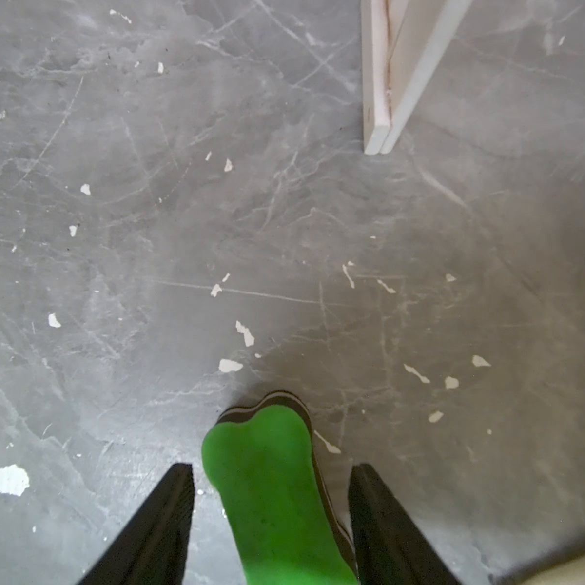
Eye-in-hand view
Q1. How far are the fingers' ends from the green eraser seen at x=273, y=505?
A1. 2.2 centimeters

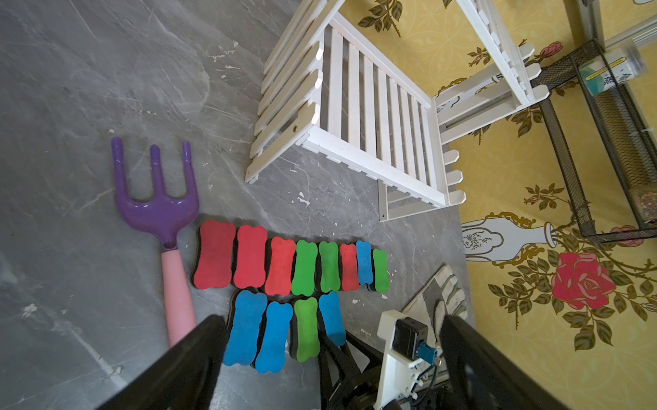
Q2. How far are the fingers' ends from the purple garden fork seen at x=156, y=199?
A2. 25.0 centimeters

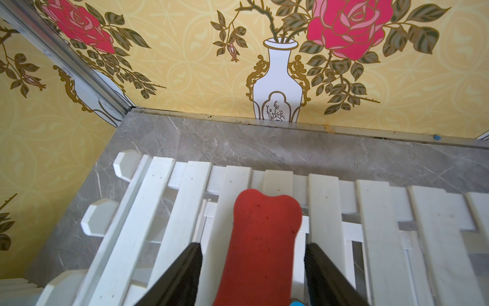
Q3. How far are the fingers' ends from the top-tier red eraser seen at x=267, y=219?
A3. 2.1 centimeters

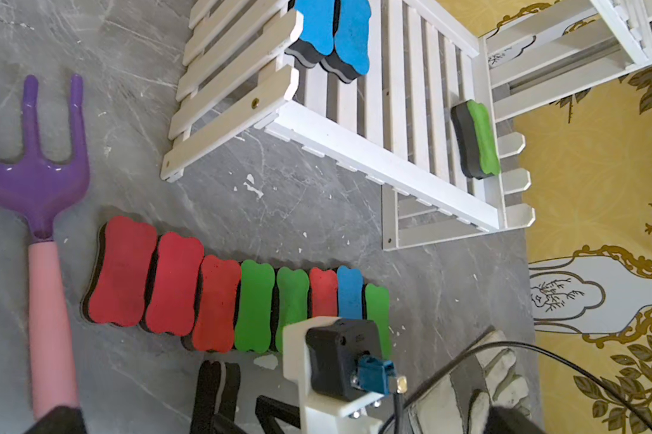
Q4. How far are the fingers' ends from the purple garden fork seen at x=26, y=166?
A4. 27.0 centimeters

